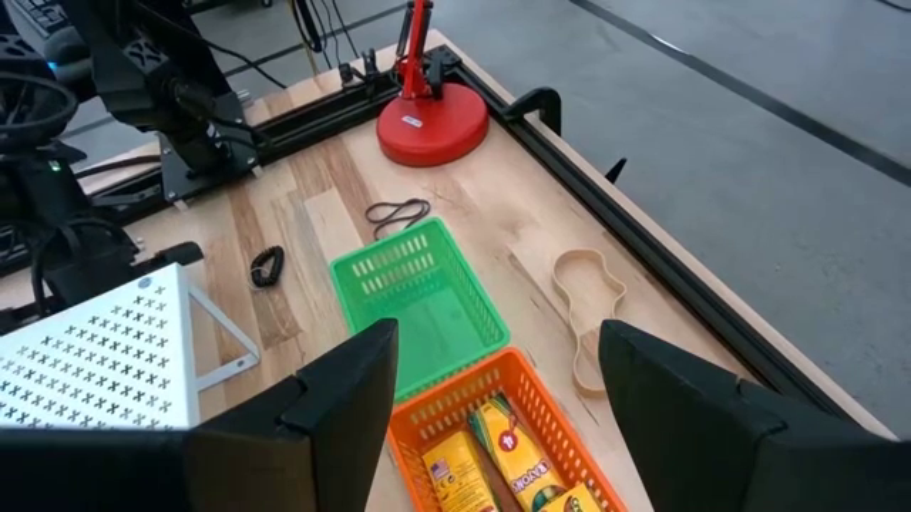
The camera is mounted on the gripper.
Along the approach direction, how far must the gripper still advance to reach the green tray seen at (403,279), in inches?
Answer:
Approx. 13.1 inches.
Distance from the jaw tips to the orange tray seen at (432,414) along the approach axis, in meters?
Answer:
About 0.191 meters along the axis.
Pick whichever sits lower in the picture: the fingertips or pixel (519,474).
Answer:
Pixel (519,474) is lower in the picture.
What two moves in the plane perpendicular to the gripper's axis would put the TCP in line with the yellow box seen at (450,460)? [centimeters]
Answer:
Aligning the claw with the yellow box seen at (450,460) in the gripper's own frame takes 1.5 centimeters to the left and 20.3 centimeters down.
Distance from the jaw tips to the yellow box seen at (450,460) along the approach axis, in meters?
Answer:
Approx. 0.171 meters.
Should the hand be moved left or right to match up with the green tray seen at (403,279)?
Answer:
It's left for the green tray seen at (403,279).
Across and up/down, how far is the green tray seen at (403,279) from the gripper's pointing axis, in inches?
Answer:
In the gripper's frame, pointing the fingers straight at the green tray seen at (403,279) calls for a shift of 2.5 inches to the left and 5.0 inches down.
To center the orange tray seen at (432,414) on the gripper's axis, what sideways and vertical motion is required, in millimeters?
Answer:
The sideways and vertical offset from the gripper's axis to the orange tray seen at (432,414) is 29 millimeters to the left and 178 millimeters down.
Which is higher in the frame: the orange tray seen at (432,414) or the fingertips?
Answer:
The fingertips are higher in the frame.
